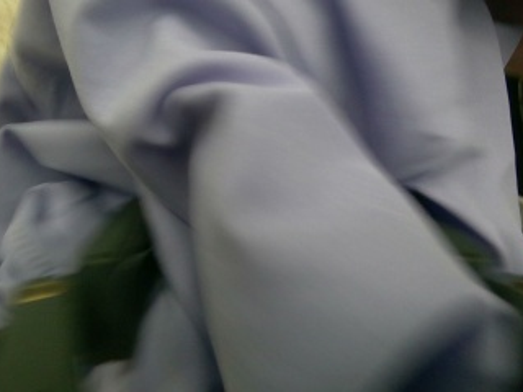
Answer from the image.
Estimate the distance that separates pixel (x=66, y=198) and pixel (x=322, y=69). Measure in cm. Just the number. 7.5
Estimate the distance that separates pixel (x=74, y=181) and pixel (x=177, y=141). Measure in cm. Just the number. 3.9
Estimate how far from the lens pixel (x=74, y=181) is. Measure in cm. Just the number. 9.2
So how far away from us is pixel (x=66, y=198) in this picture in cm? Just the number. 9.2
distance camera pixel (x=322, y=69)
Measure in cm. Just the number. 8.8
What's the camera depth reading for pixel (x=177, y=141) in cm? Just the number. 7.4
